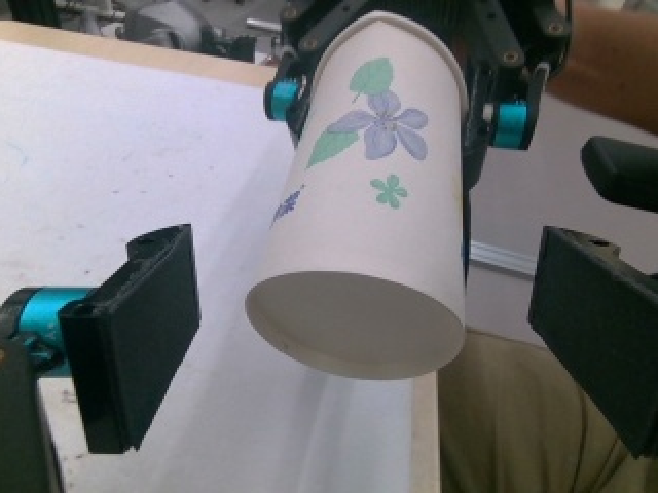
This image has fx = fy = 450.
Query: At what distance from the camera does the surface at [424, 321] appear? In cm, please. Round it. Leave out the unit.
Result: 11
Query: At what distance from the camera does the surface at [615, 192] appear? In cm, please. Round it. Leave out the unit.
Result: 33
Query: At what distance from the camera does the surface at [461, 399] appear? In cm, please. Round it. Leave out the unit.
Result: 34
Query: At what distance from the camera does the surface at [406, 224] appear? In cm, please. Round it. Leave out the unit.
Result: 11
